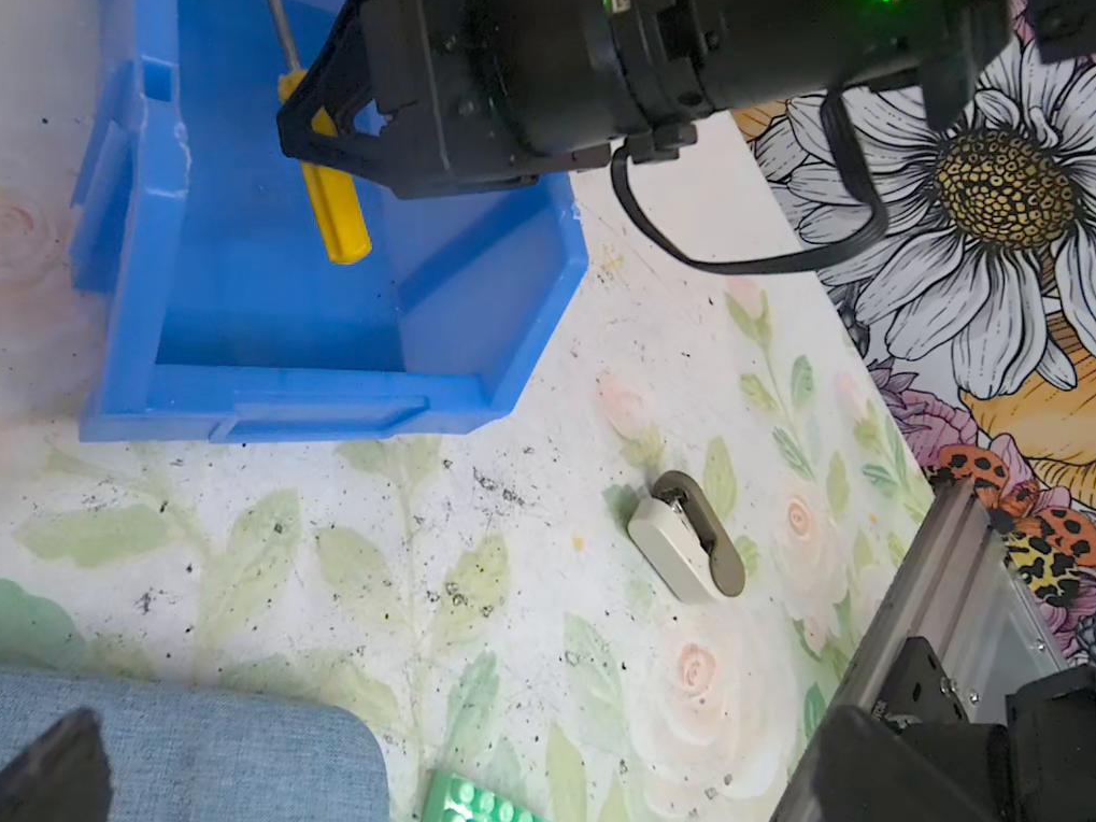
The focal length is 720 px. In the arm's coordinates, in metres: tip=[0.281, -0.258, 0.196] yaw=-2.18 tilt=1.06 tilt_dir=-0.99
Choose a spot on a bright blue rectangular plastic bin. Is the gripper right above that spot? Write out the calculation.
Bright blue rectangular plastic bin: pixel (259, 345)
Spot straight below the gripper: (173, 763)
Error right in the image ≈ 0.015 m
Error up in the image ≈ 0.143 m
Image right, in the arm's axes = (cos(yaw), sin(yaw)) = (cos(-2.18), sin(-2.18)) = (-0.572, -0.820)
Image up, in the arm's axes = (-sin(yaw), cos(yaw)) = (0.820, -0.572)
Move = error right × image right + error up × image up = 0.015 × (-0.572, -0.820) + 0.143 × (0.820, -0.572) = (0.109, -0.094) m
Goal = tip + move = (0.281, -0.258) + (0.109, -0.094) = (0.390, -0.352) m
Length of the move = √(0.109² + (-0.094)²) = 0.144 m
Lined up (within 0.02 m)? 0.144 ≥ 0.02, so no
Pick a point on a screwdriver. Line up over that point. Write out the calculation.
Screwdriver: pixel (345, 238)
Spot straight below the gripper: (173, 763)
Error right in the image ≈ 0.026 m
Error up in the image ≈ 0.164 m
Image right, in the arm's axes = (cos(yaw), sin(yaw)) = (cos(-2.18), sin(-2.18)) = (-0.572, -0.820)
Image up, in the arm's axes = (-sin(yaw), cos(yaw)) = (0.820, -0.572)
Move = error right × image right + error up × image up = 0.026 × (-0.572, -0.820) + 0.164 × (0.820, -0.572) = (0.120, -0.115) m
Goal = tip + move = (0.281, -0.258) + (0.120, -0.115) = (0.401, -0.373) m
Length of the move = √(0.120² + (-0.115)²) = 0.166 m
Lined up already (within 0.02 m)? 0.166 ≥ 0.02, so no
